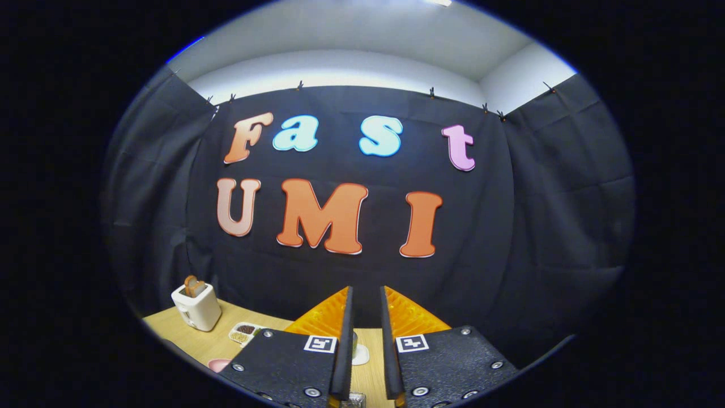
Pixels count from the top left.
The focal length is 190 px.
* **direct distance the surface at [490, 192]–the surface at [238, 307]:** 1.362m.
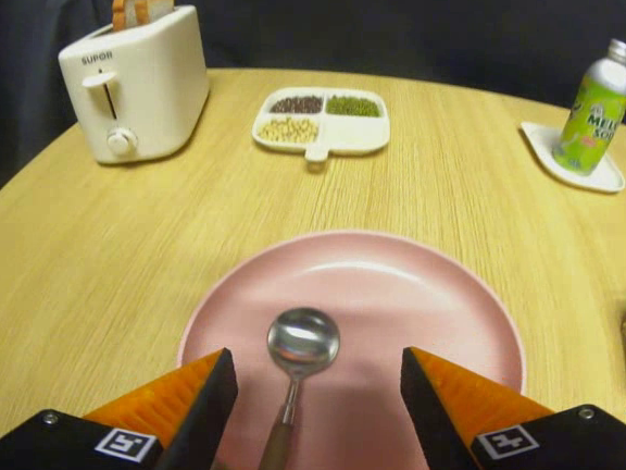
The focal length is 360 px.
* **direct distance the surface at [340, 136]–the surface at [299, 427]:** 0.333m.
